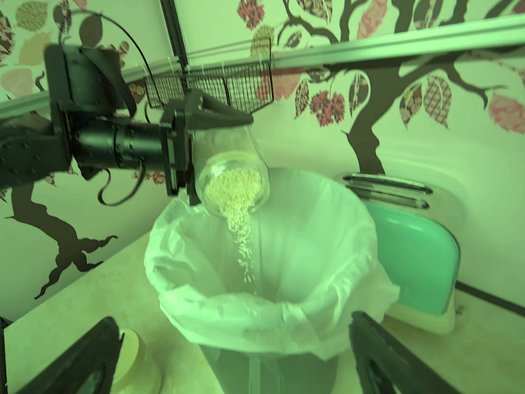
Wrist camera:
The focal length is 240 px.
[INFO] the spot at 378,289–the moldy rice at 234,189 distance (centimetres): 19.1
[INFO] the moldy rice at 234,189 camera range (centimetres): 25.0
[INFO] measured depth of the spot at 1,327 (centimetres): 52.3
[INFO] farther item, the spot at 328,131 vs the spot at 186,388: spot at 328,131
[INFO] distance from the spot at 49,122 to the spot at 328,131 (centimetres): 54.8
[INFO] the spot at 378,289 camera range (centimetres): 28.2
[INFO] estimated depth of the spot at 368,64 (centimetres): 49.8
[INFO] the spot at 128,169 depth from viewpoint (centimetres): 26.4
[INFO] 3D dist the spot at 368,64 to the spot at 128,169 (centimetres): 48.6
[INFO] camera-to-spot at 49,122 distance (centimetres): 22.6
